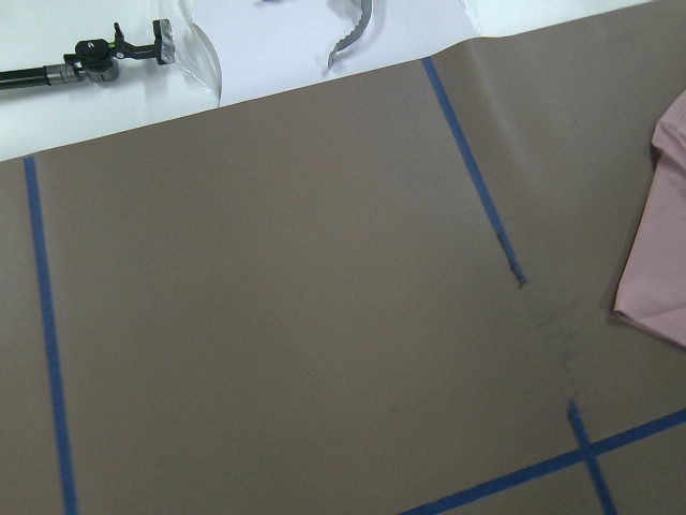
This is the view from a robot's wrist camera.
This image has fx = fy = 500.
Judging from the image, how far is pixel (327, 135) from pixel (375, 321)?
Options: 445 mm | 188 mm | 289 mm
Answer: 188 mm
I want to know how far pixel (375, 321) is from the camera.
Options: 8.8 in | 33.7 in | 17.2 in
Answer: 17.2 in
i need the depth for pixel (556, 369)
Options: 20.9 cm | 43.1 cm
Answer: 43.1 cm
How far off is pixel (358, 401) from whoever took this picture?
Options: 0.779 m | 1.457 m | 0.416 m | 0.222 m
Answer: 0.416 m
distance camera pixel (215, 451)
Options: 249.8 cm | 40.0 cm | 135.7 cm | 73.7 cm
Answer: 40.0 cm
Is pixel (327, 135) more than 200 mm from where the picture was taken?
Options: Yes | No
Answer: Yes
